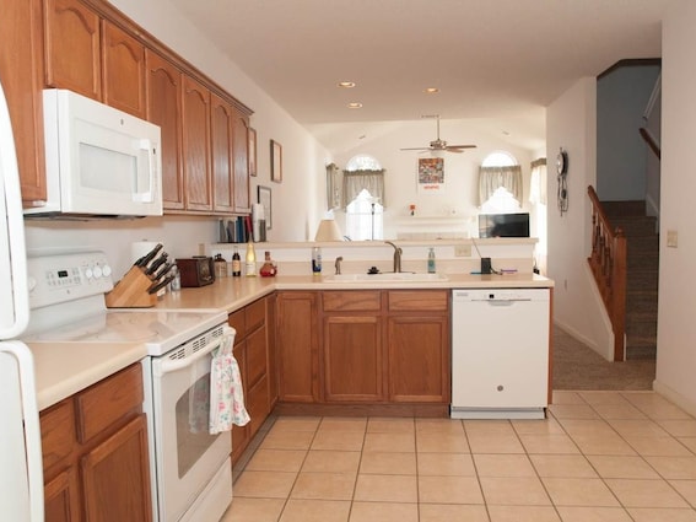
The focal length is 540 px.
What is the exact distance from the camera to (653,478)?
2539 millimetres

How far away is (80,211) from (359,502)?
5.39ft

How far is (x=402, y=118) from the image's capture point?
707 cm

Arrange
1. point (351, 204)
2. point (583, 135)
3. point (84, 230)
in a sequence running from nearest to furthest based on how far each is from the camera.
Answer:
point (84, 230) → point (583, 135) → point (351, 204)

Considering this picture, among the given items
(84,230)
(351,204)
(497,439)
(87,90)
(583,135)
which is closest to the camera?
(87,90)

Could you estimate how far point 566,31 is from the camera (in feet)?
12.7

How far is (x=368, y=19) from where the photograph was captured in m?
3.54

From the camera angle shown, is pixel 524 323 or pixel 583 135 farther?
pixel 583 135

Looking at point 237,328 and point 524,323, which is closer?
point 237,328

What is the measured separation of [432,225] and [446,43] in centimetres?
669

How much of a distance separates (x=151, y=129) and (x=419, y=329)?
1921 mm

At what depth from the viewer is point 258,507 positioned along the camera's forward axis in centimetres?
235

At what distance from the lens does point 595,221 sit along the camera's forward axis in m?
5.18

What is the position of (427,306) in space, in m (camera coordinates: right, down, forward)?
(0.49, 0.28, 3.32)

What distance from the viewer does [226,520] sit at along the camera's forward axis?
88.7 inches

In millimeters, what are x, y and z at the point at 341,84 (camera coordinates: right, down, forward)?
(-59, -1696, 5218)

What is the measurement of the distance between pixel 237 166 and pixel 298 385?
1461 millimetres

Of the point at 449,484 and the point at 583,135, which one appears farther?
the point at 583,135

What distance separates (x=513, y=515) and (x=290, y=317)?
170 centimetres

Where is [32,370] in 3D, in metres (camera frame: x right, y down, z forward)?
(-0.57, 0.20, 0.97)

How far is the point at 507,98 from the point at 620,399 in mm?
3571

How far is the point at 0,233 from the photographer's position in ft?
2.94

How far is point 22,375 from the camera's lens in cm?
94
